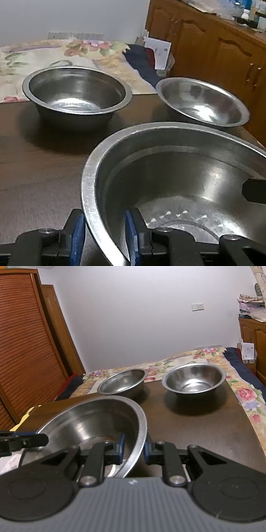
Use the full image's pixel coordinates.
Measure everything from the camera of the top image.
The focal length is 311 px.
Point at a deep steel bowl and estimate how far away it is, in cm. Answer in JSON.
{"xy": [77, 95], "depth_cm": 41.9}
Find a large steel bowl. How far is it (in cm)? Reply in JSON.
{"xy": [189, 201], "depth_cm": 23.8}
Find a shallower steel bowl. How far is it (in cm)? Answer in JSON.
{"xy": [202, 101], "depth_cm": 45.5}
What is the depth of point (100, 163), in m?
0.186
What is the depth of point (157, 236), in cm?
10.6
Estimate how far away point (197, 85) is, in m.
0.451
